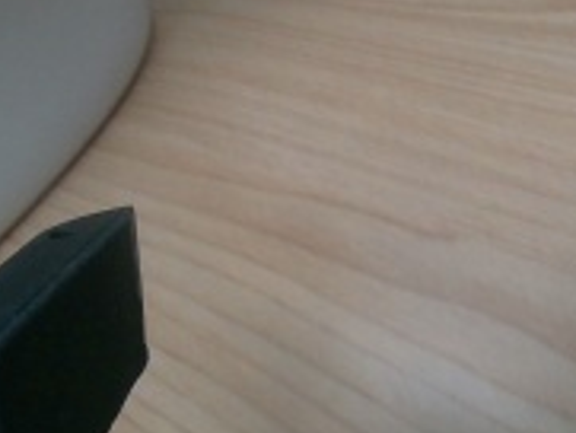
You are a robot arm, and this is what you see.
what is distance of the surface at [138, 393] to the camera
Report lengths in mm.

157 mm

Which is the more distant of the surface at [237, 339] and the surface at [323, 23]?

the surface at [323, 23]

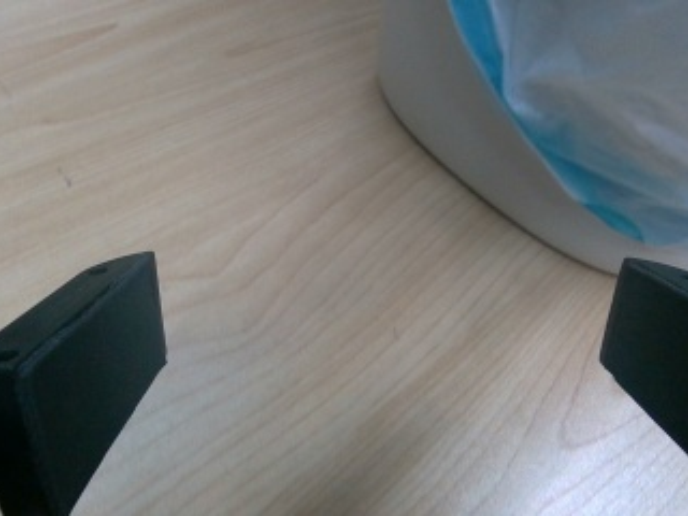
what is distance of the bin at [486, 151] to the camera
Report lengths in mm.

171 mm

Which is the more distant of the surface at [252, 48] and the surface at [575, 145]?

the surface at [252, 48]

